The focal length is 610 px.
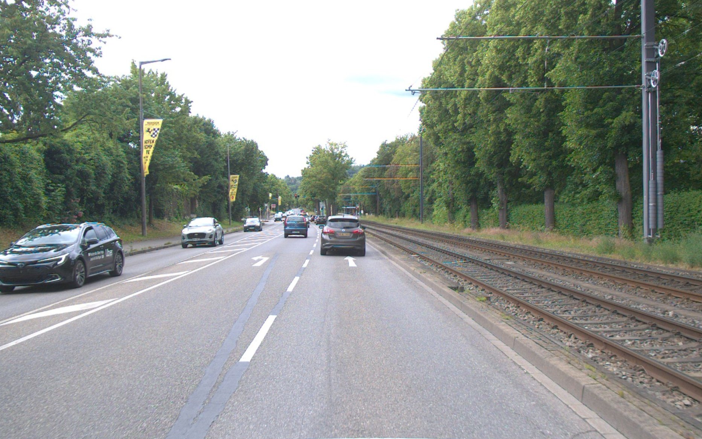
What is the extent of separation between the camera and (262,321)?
8.74 m

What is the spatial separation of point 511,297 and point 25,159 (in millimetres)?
23923

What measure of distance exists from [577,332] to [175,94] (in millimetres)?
43864

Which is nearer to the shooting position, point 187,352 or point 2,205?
point 187,352

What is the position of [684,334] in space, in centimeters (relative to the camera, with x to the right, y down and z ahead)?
(465, 152, 847)

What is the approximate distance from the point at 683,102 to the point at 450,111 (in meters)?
24.7

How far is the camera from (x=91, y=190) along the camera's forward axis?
110 feet

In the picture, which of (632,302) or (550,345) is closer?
(550,345)

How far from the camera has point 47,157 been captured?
30354 millimetres

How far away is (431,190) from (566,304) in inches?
2565

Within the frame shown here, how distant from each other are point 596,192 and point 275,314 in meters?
24.8

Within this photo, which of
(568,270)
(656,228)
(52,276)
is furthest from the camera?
(656,228)

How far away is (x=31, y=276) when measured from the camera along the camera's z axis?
1386 centimetres

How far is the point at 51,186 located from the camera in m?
29.5

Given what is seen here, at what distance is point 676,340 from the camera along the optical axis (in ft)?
27.3

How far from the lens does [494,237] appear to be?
37.3 meters

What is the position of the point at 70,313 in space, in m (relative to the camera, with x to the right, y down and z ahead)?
(-4.47, 1.42, 9.74)

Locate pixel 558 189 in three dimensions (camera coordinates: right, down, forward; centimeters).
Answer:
(1208, -169, 3537)

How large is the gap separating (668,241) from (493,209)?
27.1 m

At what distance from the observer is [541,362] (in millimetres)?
6323

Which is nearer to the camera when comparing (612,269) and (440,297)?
(440,297)

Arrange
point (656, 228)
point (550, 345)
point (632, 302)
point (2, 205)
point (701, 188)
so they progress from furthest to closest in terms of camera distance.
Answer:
point (2, 205) > point (701, 188) > point (656, 228) > point (632, 302) > point (550, 345)

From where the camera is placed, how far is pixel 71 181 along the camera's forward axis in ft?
101
